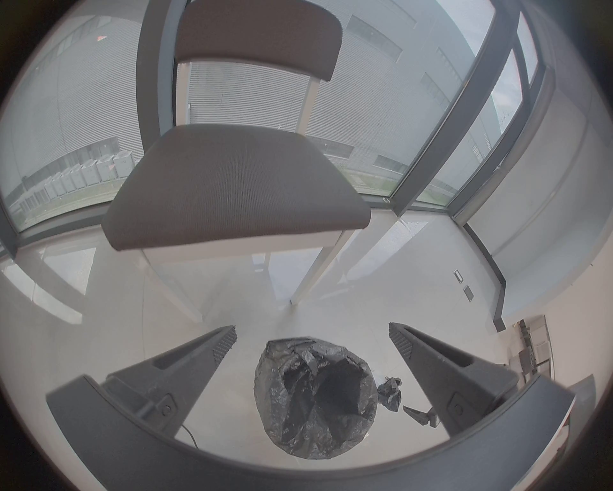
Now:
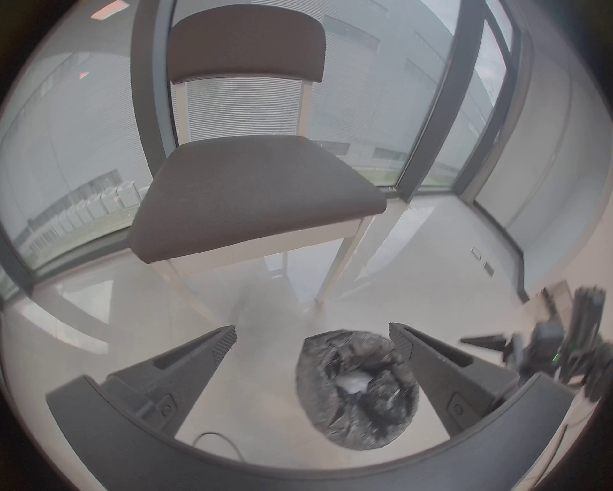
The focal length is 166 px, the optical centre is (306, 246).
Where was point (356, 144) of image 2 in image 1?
[360, 149]
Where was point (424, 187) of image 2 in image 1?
[418, 202]
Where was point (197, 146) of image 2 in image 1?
[191, 130]
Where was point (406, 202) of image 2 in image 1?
[398, 215]
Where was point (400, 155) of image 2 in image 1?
[401, 166]
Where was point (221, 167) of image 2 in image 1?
[207, 157]
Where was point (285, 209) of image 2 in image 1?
[261, 214]
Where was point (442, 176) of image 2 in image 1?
[439, 194]
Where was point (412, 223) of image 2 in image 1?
[400, 237]
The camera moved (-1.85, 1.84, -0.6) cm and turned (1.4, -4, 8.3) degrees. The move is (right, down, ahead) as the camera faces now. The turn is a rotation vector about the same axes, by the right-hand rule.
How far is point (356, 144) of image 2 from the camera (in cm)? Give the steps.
Match in image 1: (360, 149)
Lens distortion: too large to triangulate
Estimated depth ≈ 80.3 cm
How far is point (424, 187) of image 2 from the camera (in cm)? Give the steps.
Match in image 1: (418, 202)
Lens distortion: too large to triangulate
Estimated depth ≈ 143.3 cm
